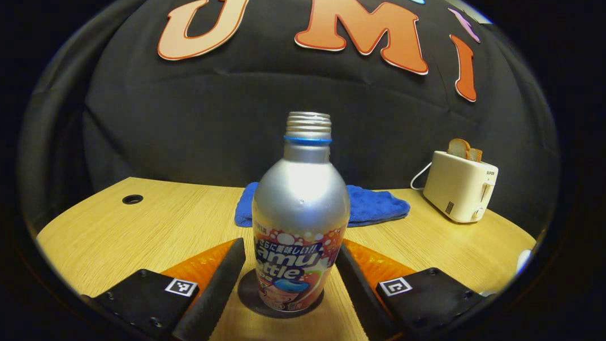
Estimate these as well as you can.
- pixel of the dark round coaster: (252, 297)
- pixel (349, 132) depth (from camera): 38.8 cm
